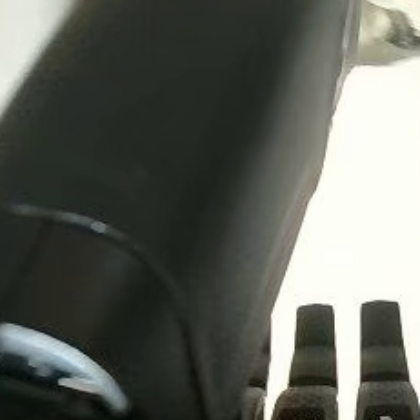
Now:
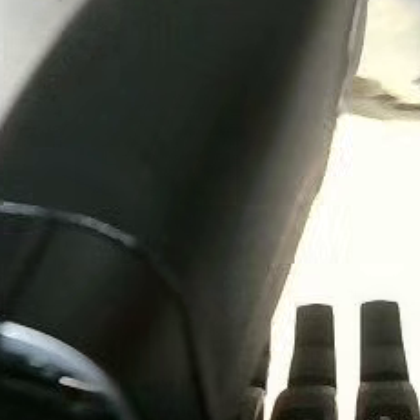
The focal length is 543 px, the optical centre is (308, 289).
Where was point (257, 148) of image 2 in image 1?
on the gripper
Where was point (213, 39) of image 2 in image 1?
on the gripper
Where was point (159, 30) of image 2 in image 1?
on the gripper
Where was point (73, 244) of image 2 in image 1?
on the gripper
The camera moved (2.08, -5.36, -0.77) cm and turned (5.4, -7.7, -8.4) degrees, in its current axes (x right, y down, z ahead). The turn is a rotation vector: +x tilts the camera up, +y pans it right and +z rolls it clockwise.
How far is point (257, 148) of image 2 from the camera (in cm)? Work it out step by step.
In image 1: it moves with the camera, so can't triangulate
Depth ≈ 6.5 cm
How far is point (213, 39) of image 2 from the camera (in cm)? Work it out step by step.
In image 1: it moves with the camera, so can't triangulate
Depth ≈ 6.5 cm
